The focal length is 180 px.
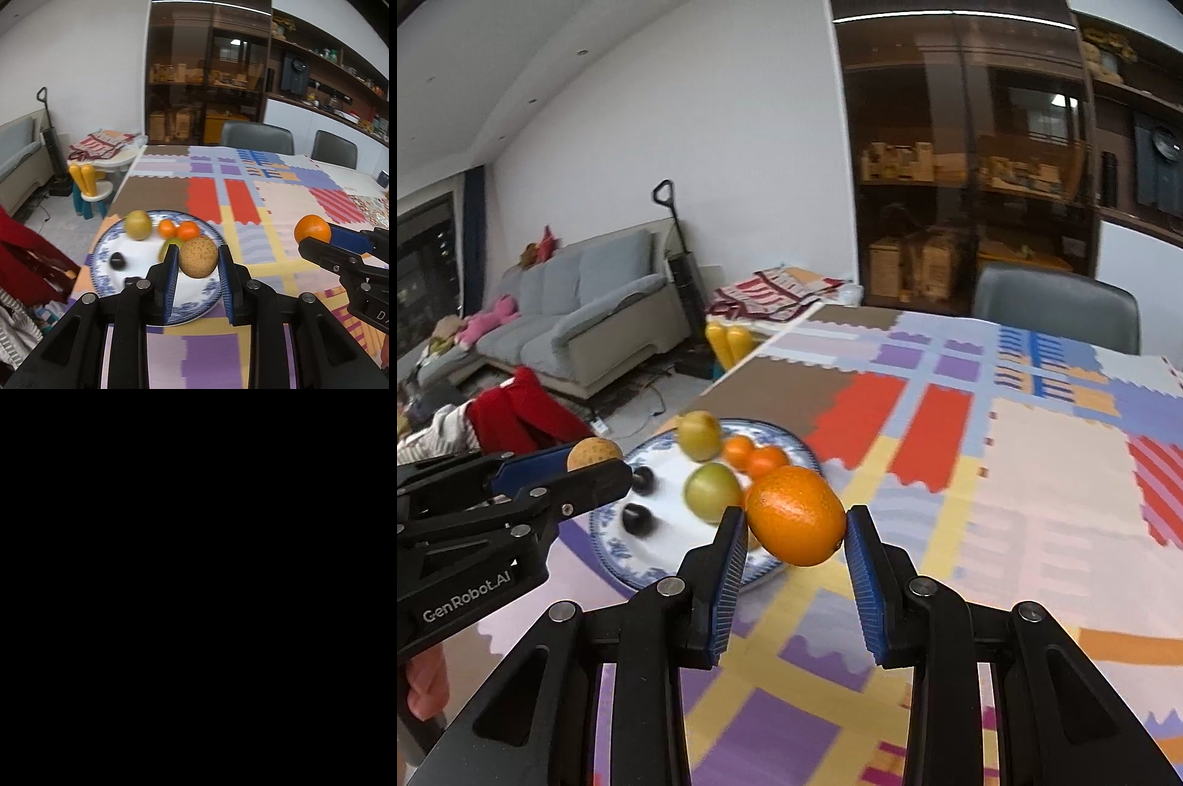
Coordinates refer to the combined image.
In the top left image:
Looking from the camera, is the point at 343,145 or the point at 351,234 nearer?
the point at 351,234

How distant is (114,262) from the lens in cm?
23.3

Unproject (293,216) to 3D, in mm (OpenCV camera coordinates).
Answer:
(228, 49, 380)

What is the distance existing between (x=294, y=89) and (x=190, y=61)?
920mm

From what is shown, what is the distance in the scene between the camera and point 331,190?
508 millimetres

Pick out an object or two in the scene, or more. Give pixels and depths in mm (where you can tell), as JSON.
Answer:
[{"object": "patchwork tablecloth", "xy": [278, 209], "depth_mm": 399}, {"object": "yellow-green pear", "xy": [138, 225], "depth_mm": 276}, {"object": "round tan speckled fruit", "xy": [198, 256], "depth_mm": 104}, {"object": "blue-and-white plate", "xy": [101, 249], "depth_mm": 259}, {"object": "red garment", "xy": [11, 251]}, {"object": "green fruit", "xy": [166, 245]}]

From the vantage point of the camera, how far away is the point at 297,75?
1176mm

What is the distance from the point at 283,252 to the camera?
293mm

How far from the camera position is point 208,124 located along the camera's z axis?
1235 mm

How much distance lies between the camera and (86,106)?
1.344 meters

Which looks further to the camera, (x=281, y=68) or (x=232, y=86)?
(x=281, y=68)

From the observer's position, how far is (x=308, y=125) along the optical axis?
110.6 centimetres

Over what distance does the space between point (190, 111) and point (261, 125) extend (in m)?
0.719

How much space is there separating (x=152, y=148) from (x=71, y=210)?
48.15 inches

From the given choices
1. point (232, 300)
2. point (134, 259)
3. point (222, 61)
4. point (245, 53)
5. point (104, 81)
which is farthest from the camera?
point (104, 81)

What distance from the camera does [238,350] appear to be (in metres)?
0.159

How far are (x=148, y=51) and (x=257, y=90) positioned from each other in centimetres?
80.3

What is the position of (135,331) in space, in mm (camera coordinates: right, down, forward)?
(-20, 46, 47)
